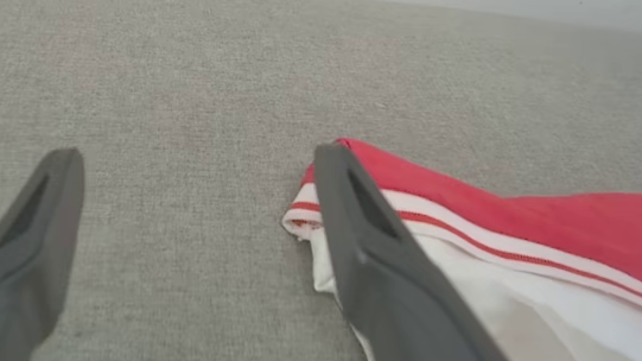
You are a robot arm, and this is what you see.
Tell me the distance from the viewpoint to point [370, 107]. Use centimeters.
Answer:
It's roughly 32.5 centimeters from the lens.
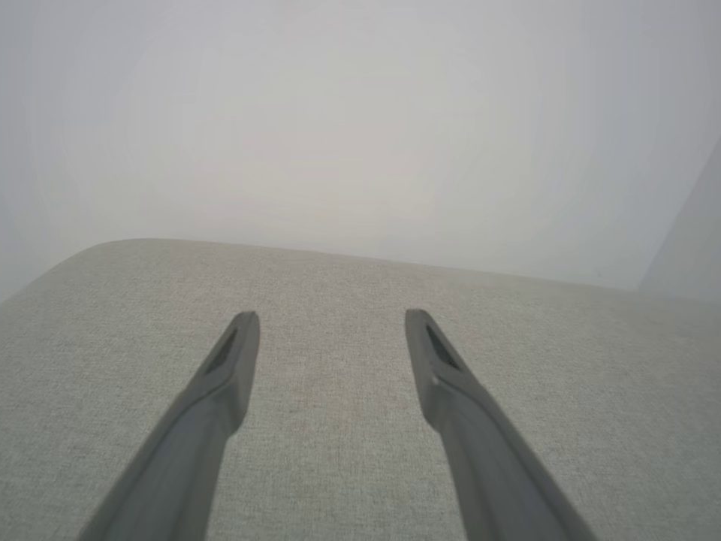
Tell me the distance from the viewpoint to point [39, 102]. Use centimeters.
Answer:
It's roughly 59.3 centimeters from the lens.
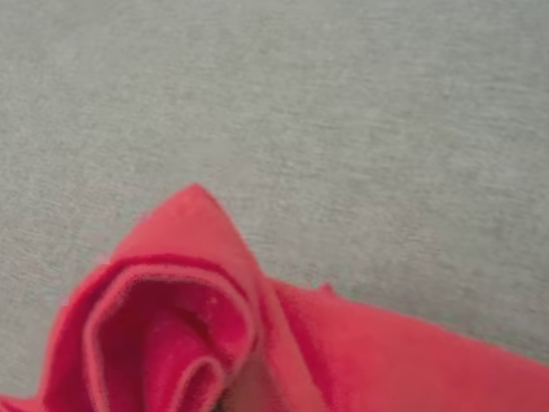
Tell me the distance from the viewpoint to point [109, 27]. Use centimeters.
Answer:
It's roughly 36.4 centimeters from the lens.
